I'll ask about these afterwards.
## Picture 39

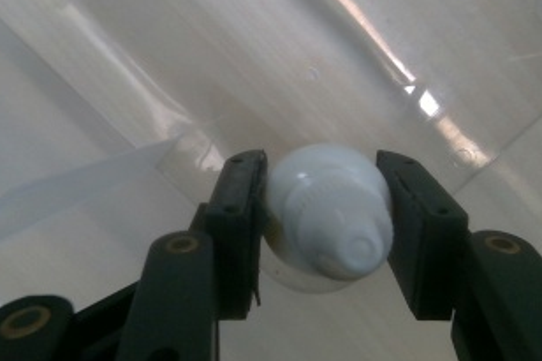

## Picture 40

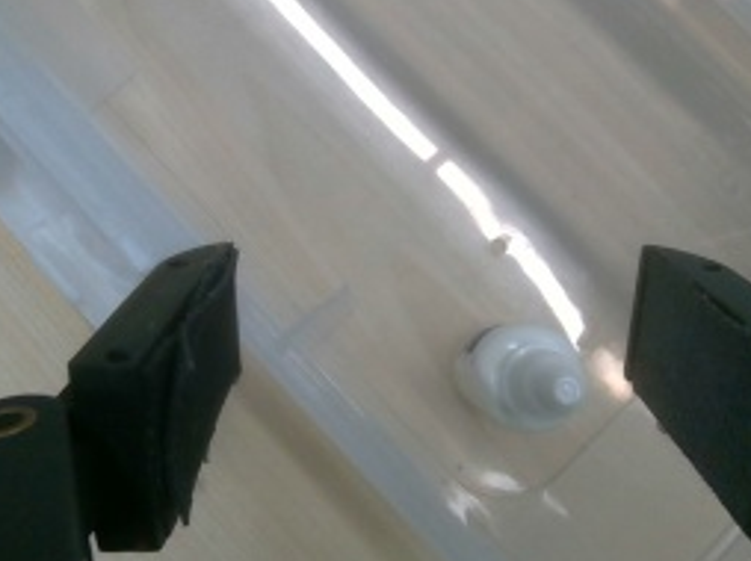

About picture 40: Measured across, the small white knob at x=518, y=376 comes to 4 cm.
